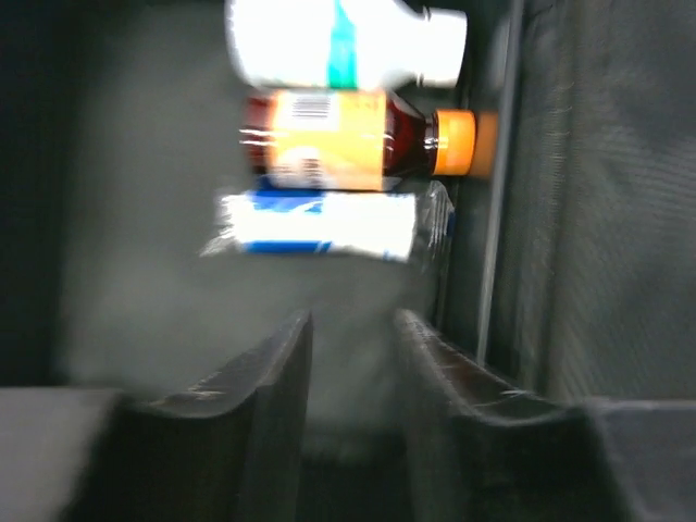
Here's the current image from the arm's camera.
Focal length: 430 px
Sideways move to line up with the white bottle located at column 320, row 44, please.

Left 1.5 cm.

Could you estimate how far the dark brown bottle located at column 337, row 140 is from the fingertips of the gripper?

About 8.1 cm.

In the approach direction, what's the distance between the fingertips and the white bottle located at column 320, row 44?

About 11.4 cm.

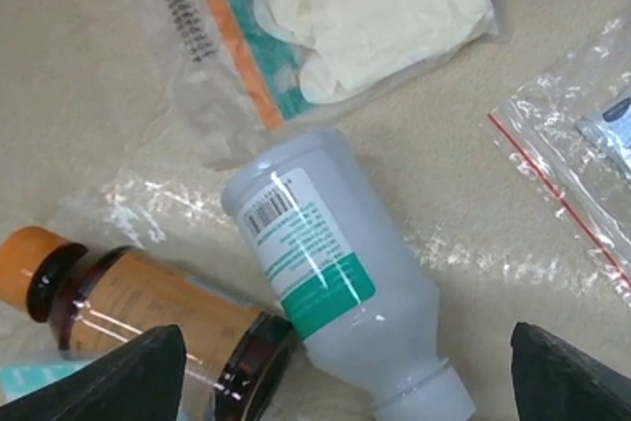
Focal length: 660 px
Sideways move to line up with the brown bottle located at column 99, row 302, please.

Left 7.5 cm.

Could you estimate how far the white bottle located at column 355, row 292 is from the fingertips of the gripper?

About 3.9 cm.

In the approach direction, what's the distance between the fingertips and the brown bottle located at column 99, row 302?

About 3.5 cm.

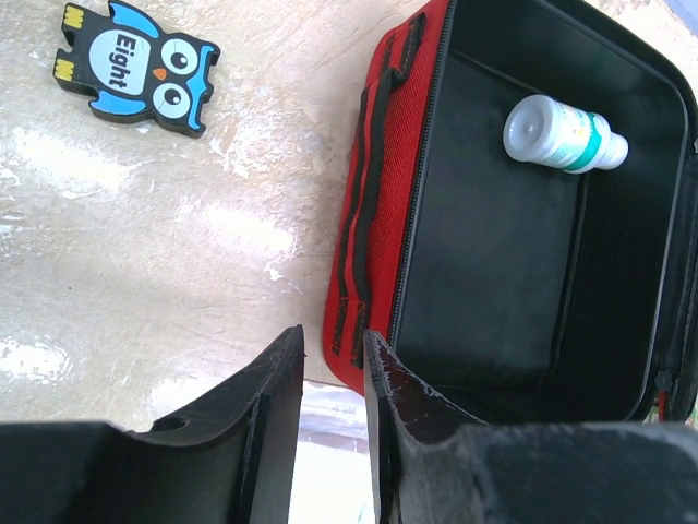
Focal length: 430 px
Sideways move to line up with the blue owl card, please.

Left 9.6 cm.

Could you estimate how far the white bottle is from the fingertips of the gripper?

About 23.1 cm.

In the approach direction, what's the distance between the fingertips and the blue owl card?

About 13.1 cm.

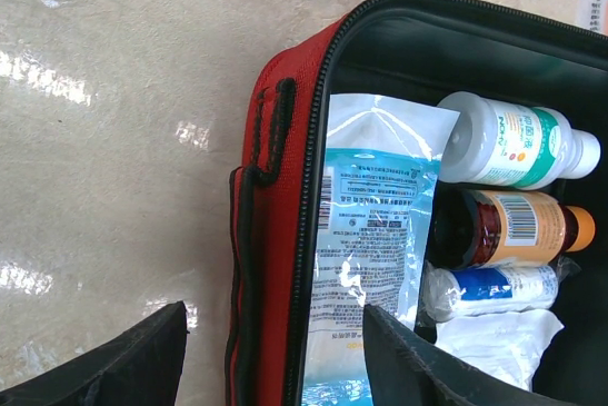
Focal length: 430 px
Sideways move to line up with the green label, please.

Right 13.8 cm.

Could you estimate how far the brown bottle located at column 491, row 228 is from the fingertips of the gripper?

About 13.1 cm.

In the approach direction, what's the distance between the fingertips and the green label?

About 9.8 cm.

